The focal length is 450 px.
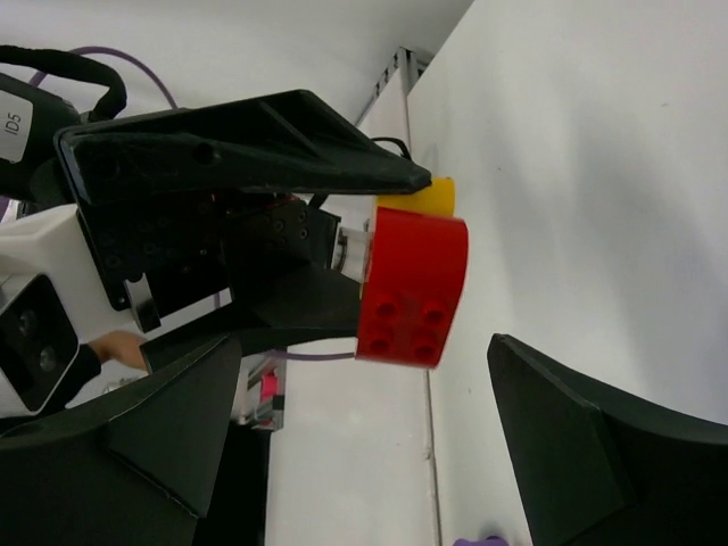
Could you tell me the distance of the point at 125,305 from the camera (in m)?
0.195

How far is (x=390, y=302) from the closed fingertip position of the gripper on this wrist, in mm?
16

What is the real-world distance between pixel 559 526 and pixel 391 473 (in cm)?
41.8

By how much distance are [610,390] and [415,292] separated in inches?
2.72

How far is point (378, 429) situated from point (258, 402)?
569mm

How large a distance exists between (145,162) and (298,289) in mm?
97

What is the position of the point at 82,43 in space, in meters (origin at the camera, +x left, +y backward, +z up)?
(0.431, -0.658, 0.349)

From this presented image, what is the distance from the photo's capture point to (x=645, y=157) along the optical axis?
27.8 centimetres

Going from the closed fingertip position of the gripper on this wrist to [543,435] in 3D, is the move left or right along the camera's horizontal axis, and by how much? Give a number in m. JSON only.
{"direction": "right", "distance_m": 0.043}

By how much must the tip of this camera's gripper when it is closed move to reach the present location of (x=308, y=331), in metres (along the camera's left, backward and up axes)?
(0.026, -0.053, -0.002)

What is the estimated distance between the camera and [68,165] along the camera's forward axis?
0.152m

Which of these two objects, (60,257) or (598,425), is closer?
(598,425)

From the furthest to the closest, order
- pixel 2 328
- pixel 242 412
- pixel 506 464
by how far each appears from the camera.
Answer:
pixel 242 412, pixel 506 464, pixel 2 328

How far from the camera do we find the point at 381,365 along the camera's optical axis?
1.806 ft

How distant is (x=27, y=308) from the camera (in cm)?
16.0

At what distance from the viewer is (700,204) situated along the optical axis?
24.4 centimetres

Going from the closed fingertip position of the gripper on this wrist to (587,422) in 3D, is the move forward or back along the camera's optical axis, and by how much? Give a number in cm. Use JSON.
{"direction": "back", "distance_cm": 6.5}

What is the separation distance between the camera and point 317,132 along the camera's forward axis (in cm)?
19.0

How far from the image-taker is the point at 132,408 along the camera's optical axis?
3.29 inches

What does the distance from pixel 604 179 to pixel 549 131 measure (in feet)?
0.249

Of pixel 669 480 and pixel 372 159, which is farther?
pixel 372 159

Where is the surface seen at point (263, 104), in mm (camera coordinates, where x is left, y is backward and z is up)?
(45, -183, 72)

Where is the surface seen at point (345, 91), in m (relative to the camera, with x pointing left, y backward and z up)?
(0.046, -0.750, 0.314)

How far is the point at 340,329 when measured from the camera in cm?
20.1

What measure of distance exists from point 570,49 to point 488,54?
0.397ft

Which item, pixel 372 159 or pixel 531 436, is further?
pixel 372 159

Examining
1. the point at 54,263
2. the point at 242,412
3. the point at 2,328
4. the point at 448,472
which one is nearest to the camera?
the point at 2,328
